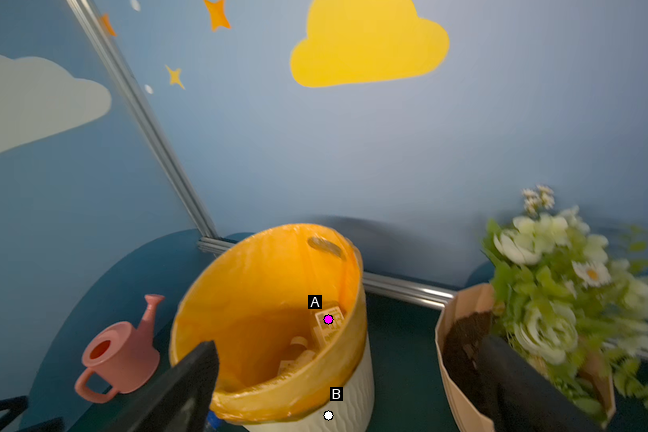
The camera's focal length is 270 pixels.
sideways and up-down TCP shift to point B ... 1 centimeter to the left, 30 centimeters down
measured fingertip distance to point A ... 44 centimeters
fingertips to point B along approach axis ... 13 centimeters
